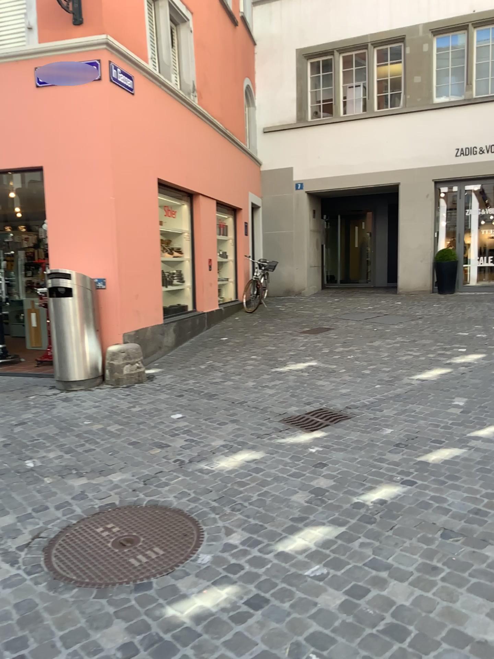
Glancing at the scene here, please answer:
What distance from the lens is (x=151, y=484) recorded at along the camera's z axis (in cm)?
332

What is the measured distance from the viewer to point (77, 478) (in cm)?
344

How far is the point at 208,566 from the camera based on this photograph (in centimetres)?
240

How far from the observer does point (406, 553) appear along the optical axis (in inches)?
94.3

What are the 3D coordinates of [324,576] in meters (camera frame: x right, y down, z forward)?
(0.31, 1.03, 2.26)

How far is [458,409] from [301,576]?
8.39 ft

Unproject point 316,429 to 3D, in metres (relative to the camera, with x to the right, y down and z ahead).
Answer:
(0.52, 0.77, 4.14)

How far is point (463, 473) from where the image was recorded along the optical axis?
3.20 meters

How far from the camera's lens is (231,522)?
2.77m

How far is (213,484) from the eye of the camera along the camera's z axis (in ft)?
10.7

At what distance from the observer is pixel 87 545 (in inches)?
104

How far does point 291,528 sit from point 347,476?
27.4 inches

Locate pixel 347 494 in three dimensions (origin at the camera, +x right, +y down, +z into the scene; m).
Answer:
(0.55, 0.92, 3.01)

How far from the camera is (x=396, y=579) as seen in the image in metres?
2.21

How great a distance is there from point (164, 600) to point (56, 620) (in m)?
0.41
